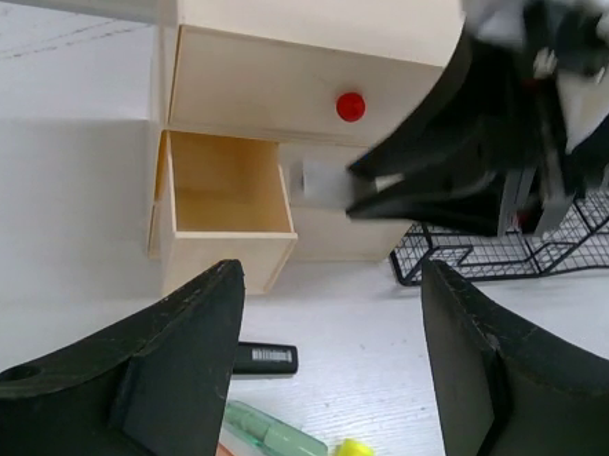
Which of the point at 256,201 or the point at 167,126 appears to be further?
the point at 256,201

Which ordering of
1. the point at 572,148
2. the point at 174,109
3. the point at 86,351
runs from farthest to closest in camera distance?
1. the point at 174,109
2. the point at 572,148
3. the point at 86,351

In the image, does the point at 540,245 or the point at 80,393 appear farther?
the point at 540,245

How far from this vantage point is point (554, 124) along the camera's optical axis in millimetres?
180

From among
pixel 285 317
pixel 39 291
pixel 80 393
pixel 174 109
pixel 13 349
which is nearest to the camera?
pixel 80 393

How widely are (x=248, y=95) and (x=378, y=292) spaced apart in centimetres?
25.7

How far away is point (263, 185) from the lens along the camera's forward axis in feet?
1.28

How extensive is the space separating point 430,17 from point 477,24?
0.24m

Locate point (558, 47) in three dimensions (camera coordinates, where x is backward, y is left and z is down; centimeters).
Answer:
(-13.8, -6.9, -4.9)

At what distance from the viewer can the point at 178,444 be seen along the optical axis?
9.8cm

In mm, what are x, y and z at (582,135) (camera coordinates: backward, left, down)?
(-174, -94, -31)

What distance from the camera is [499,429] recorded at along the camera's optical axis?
7.1cm

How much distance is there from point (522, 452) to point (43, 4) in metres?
0.70

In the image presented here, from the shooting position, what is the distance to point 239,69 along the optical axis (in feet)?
1.03

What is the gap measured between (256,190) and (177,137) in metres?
0.07

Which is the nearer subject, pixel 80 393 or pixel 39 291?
pixel 80 393

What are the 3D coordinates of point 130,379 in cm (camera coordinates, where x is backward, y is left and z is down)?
(-7.9, 2.4, 2.1)

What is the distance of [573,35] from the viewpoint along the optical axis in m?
0.14

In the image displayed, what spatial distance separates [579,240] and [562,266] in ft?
0.19

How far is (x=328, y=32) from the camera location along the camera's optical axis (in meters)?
0.32

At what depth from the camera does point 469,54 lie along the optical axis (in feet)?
0.65

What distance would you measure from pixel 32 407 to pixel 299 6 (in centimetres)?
31.3

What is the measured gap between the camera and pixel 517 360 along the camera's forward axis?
0.248 feet
